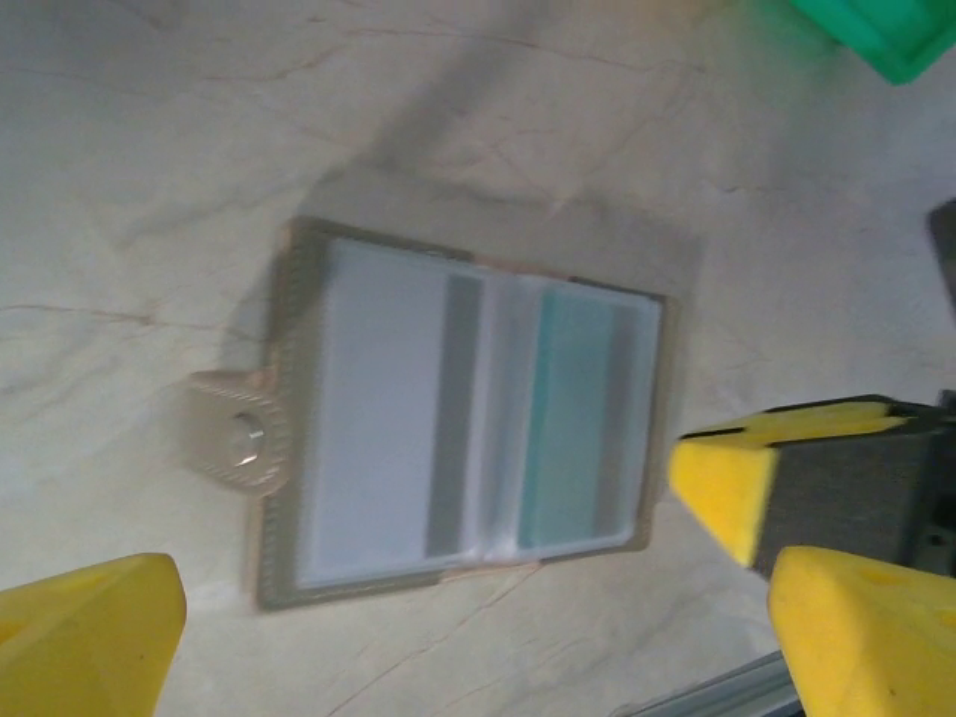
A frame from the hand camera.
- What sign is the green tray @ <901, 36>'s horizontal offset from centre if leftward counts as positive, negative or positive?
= negative
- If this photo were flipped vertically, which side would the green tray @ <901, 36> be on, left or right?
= right
